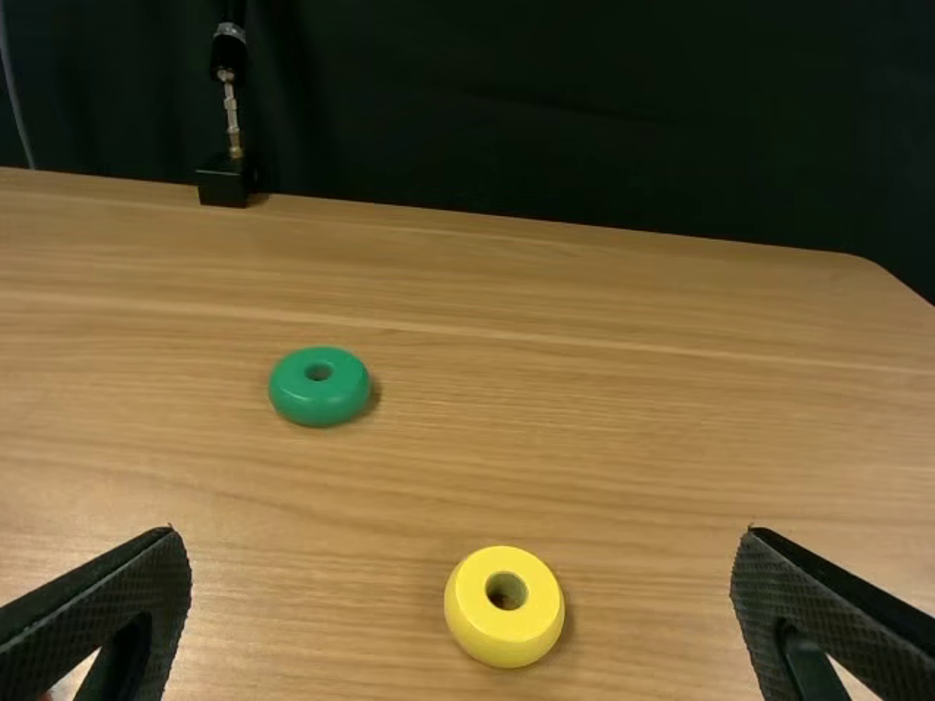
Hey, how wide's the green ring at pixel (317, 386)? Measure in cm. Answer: I'd say 5.6 cm.
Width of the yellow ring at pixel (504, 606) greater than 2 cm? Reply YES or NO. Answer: YES.
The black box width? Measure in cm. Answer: Roughly 5.3 cm.
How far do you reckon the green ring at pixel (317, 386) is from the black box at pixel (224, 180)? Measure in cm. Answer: roughly 32.4 cm
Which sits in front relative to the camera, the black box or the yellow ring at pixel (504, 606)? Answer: The yellow ring, I think.
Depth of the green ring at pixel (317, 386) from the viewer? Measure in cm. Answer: Depth: 31.9 cm.
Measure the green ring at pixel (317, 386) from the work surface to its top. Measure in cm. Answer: I'd say 2.1 cm.
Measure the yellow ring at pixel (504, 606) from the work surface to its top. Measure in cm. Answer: I'd say 2.2 cm.
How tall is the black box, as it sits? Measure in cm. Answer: Its top is 3.4 cm up.
